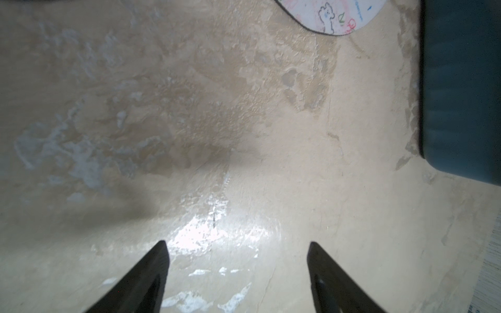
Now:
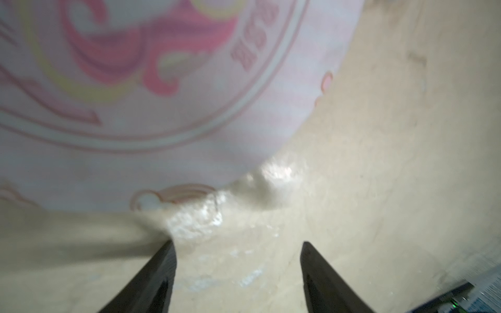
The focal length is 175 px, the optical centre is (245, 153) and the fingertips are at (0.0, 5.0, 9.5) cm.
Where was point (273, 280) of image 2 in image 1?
[253, 308]
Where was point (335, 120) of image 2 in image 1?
[291, 167]
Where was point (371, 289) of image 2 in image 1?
out of view
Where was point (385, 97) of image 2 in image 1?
[319, 156]
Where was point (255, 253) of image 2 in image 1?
[239, 273]
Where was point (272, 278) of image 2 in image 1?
[252, 306]
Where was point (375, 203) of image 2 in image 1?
[328, 235]
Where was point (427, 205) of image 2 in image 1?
[368, 241]
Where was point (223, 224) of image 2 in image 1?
[216, 240]
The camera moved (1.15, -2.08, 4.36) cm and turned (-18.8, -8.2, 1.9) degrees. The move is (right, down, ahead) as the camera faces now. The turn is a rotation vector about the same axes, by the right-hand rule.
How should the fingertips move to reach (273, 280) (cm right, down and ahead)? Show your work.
Match in image 1: (253, 308)
Lens distortion: small
Corrected for the turn = (253, 308) rotated by (18.8, 8.2, -1.9) degrees = (278, 227)
Shift in y = 227 - 280 = -53 px
Pixels from centre = 227 - 153 = 74 px
Depth = (focal length * move down - pixels from centre * move ahead) / shift = (175 * (-2.08) - 74 * 4.36) / (-53) = (-364 - 322.64) / (-53) = -686.64 / (-53) = 13.0 cm
Right of the camera: about 2.1 cm
Down from the camera: about 8.8 cm
From the fingertips = (right, down, depth) - fingertips = (2.1, 8.8, 13.0) - (0.0, 5.0, 9.5) = (2.1, 3.8, 3.5) cm
Between the fingers? no
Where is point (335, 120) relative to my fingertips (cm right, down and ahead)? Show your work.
Match in image 1: (291, 167)
Lens distortion: small
Corrected for the turn = (291, 167) rotated by (18.8, 8.2, -1.9) degrees = (321, 106)
Shift in x = 321 - 335 = -14 px
Pixels from centre = 321 - 245 = 76 px
Depth = (focal length * move right - pixels from centre * move ahead) / shift = (175 * 1.15 - 76 * 4.36) / (-14) = (201.25 - 331.36) / (-14) = -130.11 / (-14) = 9.3 cm
Right of the camera: about 4.8 cm
Down from the camera: about -1.6 cm
From the fingertips = (right, down, depth) - fingertips = (4.8, -1.6, 9.3) - (0.0, 5.0, 9.5) = (4.8, -6.6, -0.2) cm
Between the fingers? no
